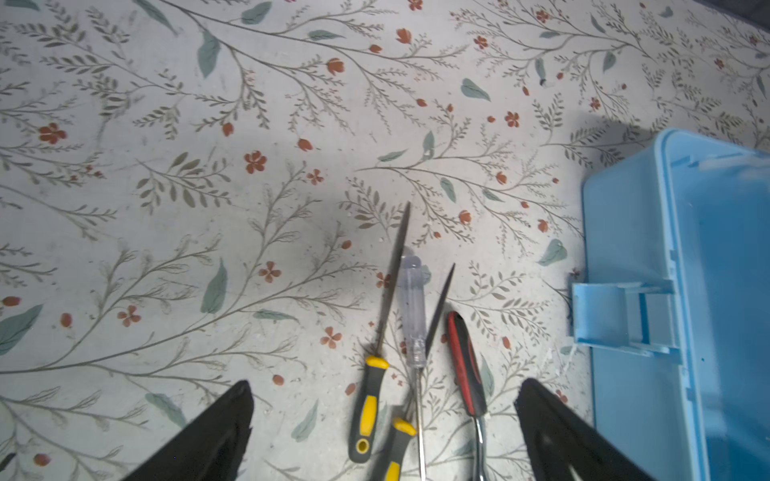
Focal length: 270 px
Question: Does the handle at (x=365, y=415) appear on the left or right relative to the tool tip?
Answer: left

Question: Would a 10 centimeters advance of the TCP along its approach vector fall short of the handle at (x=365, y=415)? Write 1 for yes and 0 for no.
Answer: 0

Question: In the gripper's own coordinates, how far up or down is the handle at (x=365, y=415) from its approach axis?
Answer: down by 8.8 centimeters

